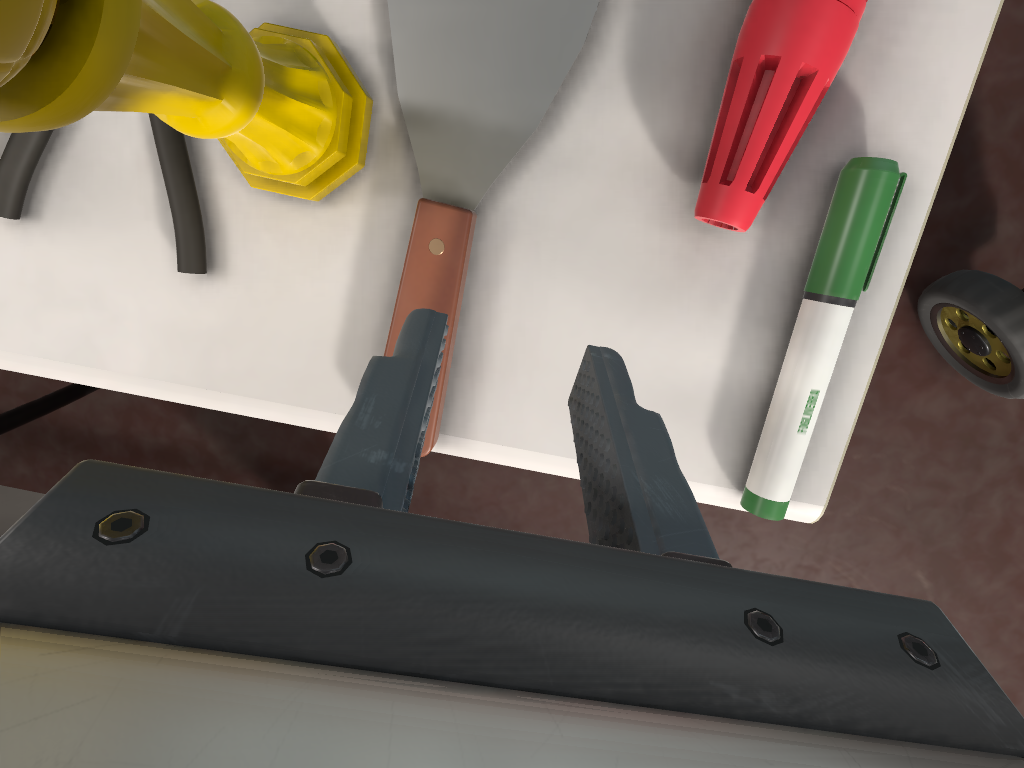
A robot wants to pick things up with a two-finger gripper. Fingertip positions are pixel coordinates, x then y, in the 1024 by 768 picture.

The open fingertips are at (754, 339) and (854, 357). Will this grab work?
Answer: Yes

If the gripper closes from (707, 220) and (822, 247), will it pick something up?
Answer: No

